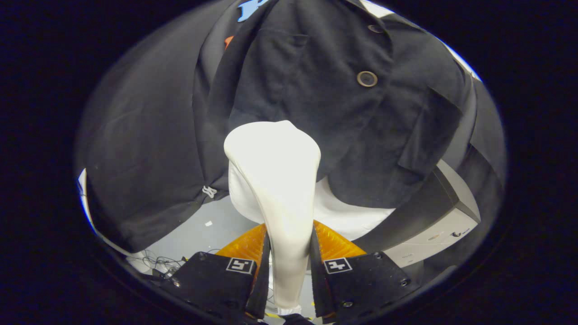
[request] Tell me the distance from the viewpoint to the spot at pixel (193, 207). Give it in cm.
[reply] 103.2 cm.
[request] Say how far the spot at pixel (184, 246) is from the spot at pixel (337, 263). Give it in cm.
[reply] 120.6 cm.
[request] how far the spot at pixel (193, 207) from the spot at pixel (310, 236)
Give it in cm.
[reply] 131.5 cm.
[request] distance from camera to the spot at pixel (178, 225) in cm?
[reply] 86.7 cm.
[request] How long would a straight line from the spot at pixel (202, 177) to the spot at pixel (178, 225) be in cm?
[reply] 53.8 cm.
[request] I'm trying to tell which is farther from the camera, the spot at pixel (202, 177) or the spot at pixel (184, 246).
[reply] The spot at pixel (202, 177).
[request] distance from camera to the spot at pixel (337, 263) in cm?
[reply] 6.1 cm.
